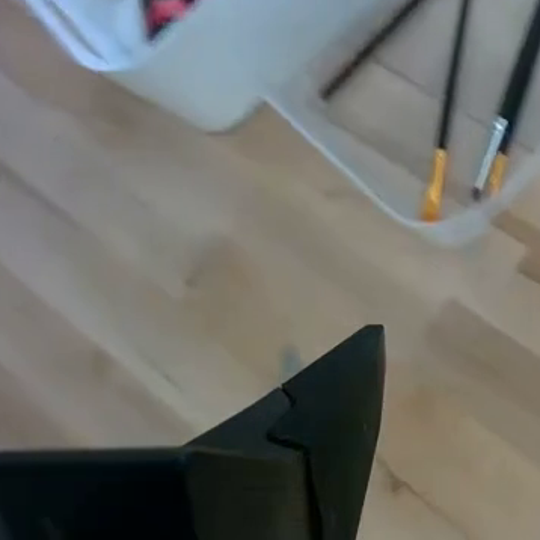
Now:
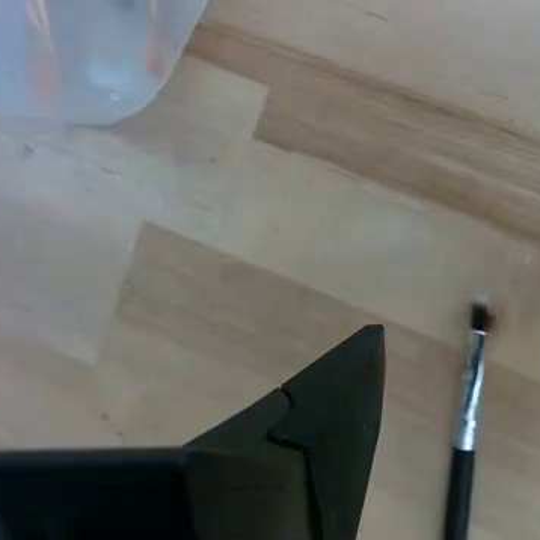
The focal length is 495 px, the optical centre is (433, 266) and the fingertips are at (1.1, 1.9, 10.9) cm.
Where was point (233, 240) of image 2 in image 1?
[493, 316]
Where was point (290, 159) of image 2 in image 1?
[532, 284]
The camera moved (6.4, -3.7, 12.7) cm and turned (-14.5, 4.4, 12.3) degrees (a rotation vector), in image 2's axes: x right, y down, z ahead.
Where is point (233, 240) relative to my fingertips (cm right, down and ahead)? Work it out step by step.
Same point in image 1: (493, 316)
Lens distortion: small
With the camera's turn undone = (493, 316) rotated by (14.5, -4.4, -12.3) degrees = (451, 181)
Disparity in x = 451 - 233 = 218 px
Pixels from centre = 451 - 433 = 18 px
Depth = (focal length * move right - pixels from centre * move ahead) / disparity = (495 * 6.4 - 18 * 12.7) / 218 = (3168 - 228.6) / 218 = 2939.4 / 218 = 13.5 cm
Right of the camera = (x - centre x) * depth / focal length = (233 - 433) * 13.5 / 495 = -5.5 cm
Down from the camera = (y - centre y) * depth / focal length = (240 - 266) * 13.5 / 495 = -0.7 cm
From the fingertips = (right, down, depth) - fingertips = (-5.5, -0.7, 13.5) - (1.1, 1.9, 10.9) = (-6.6, -2.6, 2.6) cm
Would closing now pinch that exact spot? no
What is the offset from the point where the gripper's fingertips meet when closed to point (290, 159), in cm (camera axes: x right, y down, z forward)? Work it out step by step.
Same point in image 1: (532, 284)
Lens distortion: small
With the camera's turn undone = (532, 284) rotated by (14.5, -4.4, -12.3) degrees = (483, 140)
Disparity in x = 483 - 290 = 193 px
Pixels from centre = 483 - 433 = 50 px
Depth = (focal length * move right - pixels from centre * move ahead) / disparity = (495 * 6.4 - 50 * 12.7) / 193 = (3168 - 635) / 193 = 2533 / 193 = 13.1 cm
Right of the camera = (x - centre x) * depth / focal length = (290 - 433) * 13.1 / 495 = -3.8 cm
Down from the camera = (y - centre y) * depth / focal length = (159 - 266) * 13.1 / 495 = -2.8 cm
From the fingertips = (right, down, depth) - fingertips = (-3.8, -2.8, 13.1) - (1.1, 1.9, 10.9) = (-4.9, -4.7, 2.2) cm
Would closing now pinch that exact spot? no
